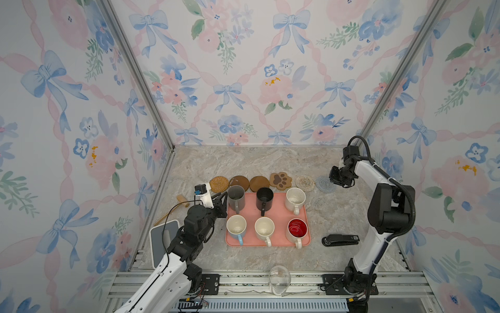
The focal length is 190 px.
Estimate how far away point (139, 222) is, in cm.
93.6
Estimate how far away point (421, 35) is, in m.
0.764
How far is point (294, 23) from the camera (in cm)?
77.3
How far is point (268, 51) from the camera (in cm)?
84.8
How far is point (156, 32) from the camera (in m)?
0.787
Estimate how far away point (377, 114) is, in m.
1.043
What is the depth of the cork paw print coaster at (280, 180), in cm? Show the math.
Real size: about 12.0 cm
Edges: (269, 180), (291, 180)
Size in pixels = 291 - 269 = 22 px
Distance = focal length * real size / size in pixels = 190 * 12.0 / 22 = 103.6 cm
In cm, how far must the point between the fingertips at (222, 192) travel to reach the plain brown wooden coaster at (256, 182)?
30.3
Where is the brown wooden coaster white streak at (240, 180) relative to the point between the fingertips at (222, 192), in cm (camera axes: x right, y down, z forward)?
5.3, -2.7, 27.8
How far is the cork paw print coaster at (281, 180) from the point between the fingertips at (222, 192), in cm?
39.5
